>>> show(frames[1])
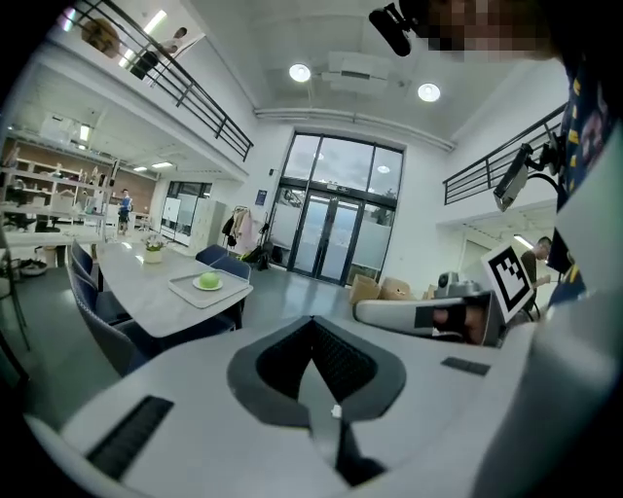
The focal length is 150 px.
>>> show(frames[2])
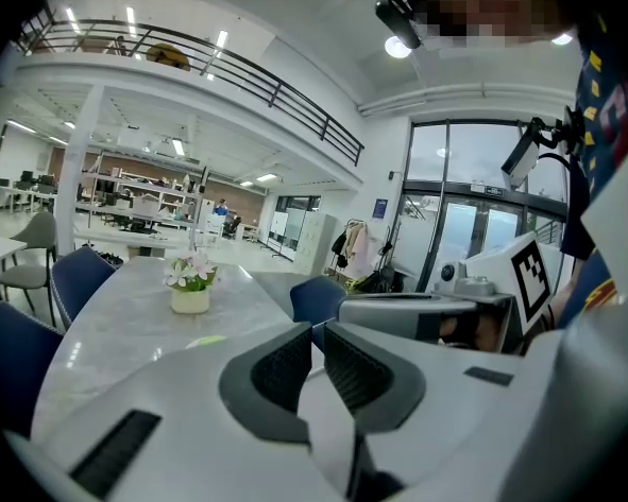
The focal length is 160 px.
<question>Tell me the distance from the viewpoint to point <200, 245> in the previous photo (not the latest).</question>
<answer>13.1 feet</answer>
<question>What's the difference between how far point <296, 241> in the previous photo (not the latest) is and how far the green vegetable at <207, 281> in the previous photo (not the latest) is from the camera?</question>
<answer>11.9 feet</answer>
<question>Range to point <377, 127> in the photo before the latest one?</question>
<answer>11.3 feet</answer>
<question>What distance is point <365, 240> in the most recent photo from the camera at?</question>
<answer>11.1 feet</answer>
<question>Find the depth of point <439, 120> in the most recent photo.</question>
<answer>8.6 feet</answer>
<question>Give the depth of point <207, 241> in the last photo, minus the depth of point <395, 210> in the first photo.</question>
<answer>2.9 feet</answer>
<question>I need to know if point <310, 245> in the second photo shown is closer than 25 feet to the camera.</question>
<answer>yes</answer>
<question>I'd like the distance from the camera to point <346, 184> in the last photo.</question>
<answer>12.6 feet</answer>
